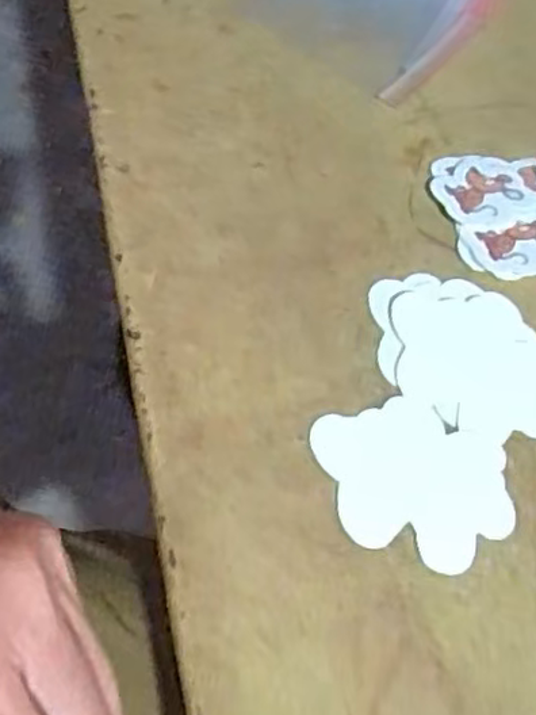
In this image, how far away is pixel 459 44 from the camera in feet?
1.274

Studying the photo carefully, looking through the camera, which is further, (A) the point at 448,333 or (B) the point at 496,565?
(A) the point at 448,333

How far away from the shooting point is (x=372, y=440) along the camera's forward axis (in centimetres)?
28.5

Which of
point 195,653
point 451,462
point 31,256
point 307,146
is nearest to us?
point 195,653

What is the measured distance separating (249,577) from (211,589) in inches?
0.47

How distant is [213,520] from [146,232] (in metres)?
0.115

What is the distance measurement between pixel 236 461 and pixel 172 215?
0.104m

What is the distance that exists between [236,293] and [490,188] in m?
0.118

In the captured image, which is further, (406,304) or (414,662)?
(406,304)

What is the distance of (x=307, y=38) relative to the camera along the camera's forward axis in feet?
1.253

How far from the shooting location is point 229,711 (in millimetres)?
242

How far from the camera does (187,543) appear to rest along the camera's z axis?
0.262 m

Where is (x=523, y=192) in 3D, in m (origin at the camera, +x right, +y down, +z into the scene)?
(0.105, -0.069, 0.343)

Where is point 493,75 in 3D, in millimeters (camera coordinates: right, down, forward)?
(106, -133, 380)

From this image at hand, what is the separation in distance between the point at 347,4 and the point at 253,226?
152mm

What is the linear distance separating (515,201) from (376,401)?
0.112 metres

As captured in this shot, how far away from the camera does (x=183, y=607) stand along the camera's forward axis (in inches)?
10.03

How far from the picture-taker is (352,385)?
29.5 centimetres

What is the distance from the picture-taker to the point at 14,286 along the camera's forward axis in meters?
1.191

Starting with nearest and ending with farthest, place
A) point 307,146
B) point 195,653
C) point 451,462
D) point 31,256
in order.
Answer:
point 195,653
point 451,462
point 307,146
point 31,256

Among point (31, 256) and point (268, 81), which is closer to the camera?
point (268, 81)

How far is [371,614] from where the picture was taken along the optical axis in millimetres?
259

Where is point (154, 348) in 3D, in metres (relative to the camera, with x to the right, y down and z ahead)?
(-0.040, -0.004, 0.294)
